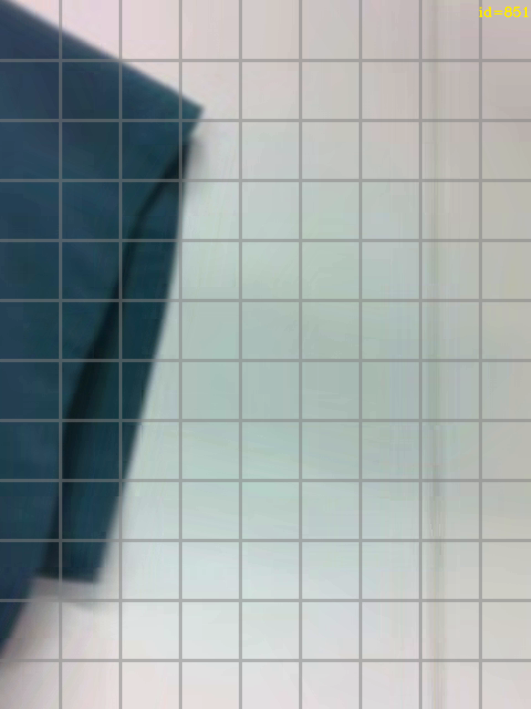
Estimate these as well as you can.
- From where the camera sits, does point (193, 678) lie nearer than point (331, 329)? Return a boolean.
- true
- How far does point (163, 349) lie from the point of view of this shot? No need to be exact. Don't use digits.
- two hundred ninety millimetres
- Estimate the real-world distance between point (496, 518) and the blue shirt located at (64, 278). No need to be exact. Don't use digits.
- two hundred thirty-nine millimetres
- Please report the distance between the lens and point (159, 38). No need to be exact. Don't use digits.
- three hundred fifty-nine millimetres
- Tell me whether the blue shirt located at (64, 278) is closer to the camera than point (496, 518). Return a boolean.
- true
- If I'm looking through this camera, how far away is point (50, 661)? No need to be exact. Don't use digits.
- two hundred twenty-six millimetres
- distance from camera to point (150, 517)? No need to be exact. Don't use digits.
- two hundred fifty-nine millimetres
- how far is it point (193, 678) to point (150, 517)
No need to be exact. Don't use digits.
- fifty-nine millimetres
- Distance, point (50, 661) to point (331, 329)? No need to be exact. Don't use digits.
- one hundred ninety-four millimetres
